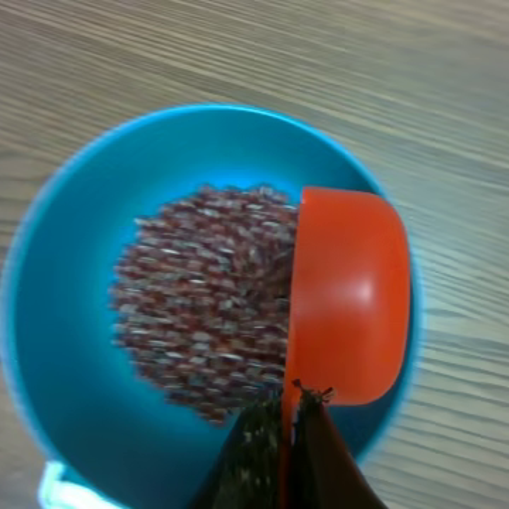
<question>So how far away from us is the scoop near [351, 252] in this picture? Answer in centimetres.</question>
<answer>The depth of the scoop near [351, 252] is 11.7 cm.</answer>
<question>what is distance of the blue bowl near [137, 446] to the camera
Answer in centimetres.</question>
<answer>The blue bowl near [137, 446] is at a depth of 20.2 cm.</answer>
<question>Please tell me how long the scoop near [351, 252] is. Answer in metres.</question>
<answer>At its longest, the scoop near [351, 252] measures roughly 0.058 m.</answer>
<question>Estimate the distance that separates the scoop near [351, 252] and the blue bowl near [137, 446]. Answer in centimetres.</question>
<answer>The actual distance between the scoop near [351, 252] and the blue bowl near [137, 446] is close to 14.7 cm.</answer>
